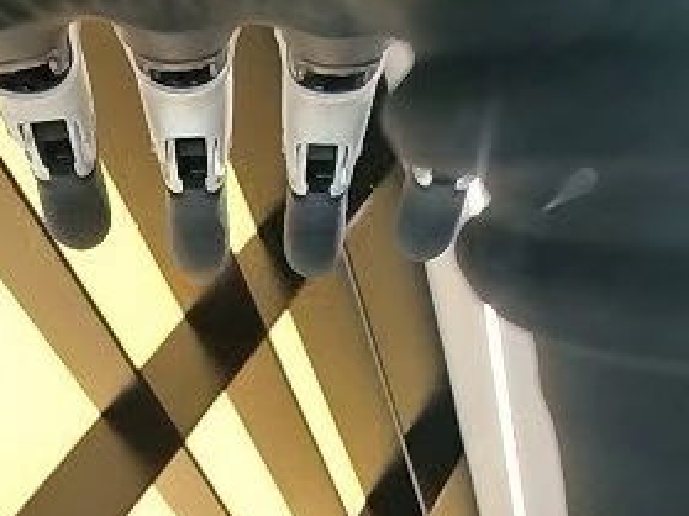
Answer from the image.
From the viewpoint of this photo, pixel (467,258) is 83 millimetres away.
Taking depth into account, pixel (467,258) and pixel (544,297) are 10 millimetres apart.
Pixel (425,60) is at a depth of 71 millimetres.
